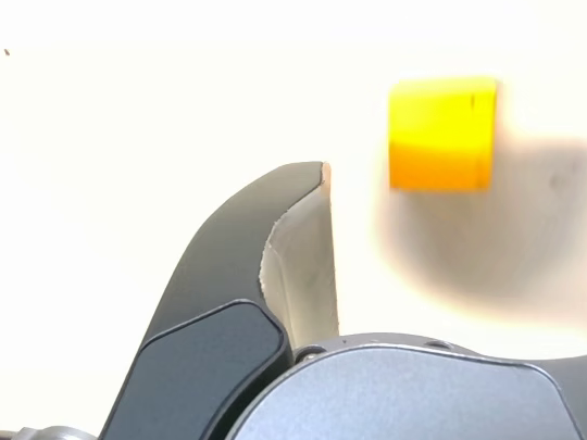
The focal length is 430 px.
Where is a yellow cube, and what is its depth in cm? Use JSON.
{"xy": [441, 117], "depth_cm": 16.3}
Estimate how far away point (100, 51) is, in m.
0.224
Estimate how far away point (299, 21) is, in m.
0.195
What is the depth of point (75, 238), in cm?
28.7
